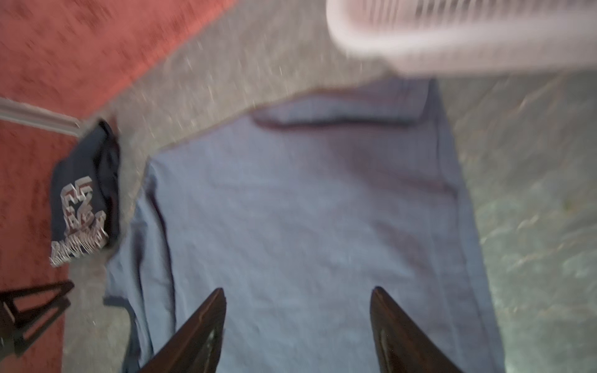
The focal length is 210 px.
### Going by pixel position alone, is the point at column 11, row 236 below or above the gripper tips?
above

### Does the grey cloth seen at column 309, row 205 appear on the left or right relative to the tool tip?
right

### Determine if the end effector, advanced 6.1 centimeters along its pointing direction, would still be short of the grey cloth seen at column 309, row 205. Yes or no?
yes

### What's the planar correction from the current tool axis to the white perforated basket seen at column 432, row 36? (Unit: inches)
right 3.1 inches, up 4.1 inches

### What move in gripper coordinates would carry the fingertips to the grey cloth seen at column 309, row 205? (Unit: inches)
right 0.8 inches, down 1.8 inches, forward 5.8 inches

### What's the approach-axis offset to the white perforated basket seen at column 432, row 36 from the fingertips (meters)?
0.078 meters

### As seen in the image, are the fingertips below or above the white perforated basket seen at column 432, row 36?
below

